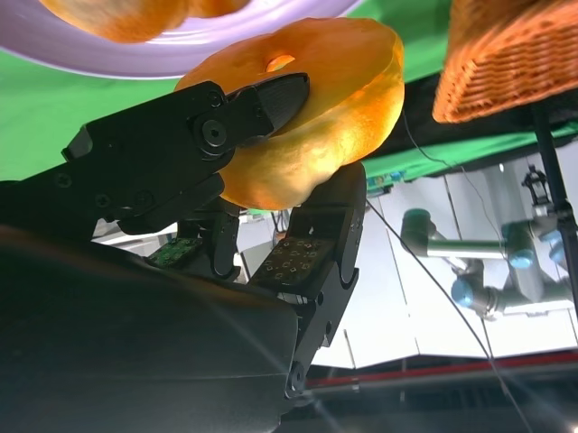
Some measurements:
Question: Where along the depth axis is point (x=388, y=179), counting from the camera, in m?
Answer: 0.961 metres

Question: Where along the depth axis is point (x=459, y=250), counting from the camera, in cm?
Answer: 137.9 centimetres

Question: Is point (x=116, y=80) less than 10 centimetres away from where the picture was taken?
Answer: no

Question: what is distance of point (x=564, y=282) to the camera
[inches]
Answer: 58.7 inches

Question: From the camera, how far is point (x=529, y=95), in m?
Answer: 0.290 metres

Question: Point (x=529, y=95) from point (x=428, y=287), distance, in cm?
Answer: 199.2 centimetres

